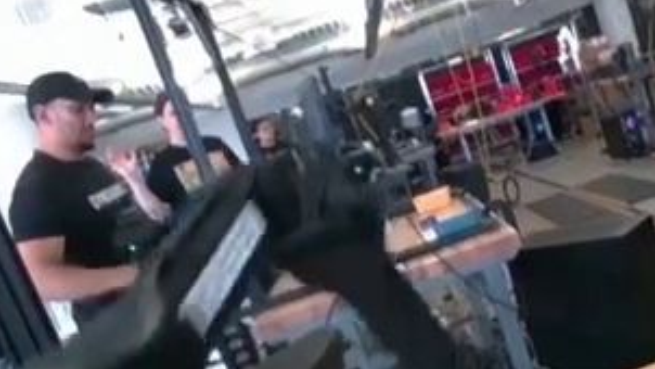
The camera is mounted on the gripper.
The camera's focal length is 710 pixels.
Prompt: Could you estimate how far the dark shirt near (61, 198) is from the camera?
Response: Around 2.12 m

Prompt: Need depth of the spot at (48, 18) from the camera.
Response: Around 4.87 m

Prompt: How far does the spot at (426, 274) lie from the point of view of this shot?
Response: Around 1.90 m

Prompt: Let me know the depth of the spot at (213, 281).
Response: Around 0.33 m

